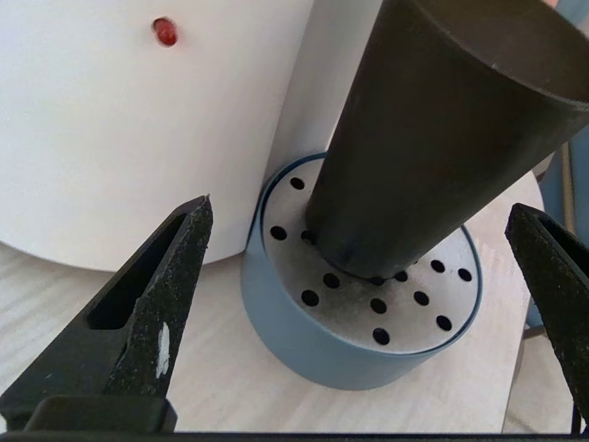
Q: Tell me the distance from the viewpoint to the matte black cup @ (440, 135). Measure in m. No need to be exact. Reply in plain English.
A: About 0.11 metres.
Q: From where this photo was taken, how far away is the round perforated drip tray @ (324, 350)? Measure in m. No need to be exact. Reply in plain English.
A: Somewhere near 0.17 metres.
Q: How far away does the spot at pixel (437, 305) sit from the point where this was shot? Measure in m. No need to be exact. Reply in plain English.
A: It's roughly 0.19 metres from the lens.
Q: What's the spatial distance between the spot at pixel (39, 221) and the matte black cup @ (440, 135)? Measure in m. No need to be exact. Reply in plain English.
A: Around 0.15 metres, point to point.
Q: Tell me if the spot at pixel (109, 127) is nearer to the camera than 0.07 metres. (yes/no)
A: no
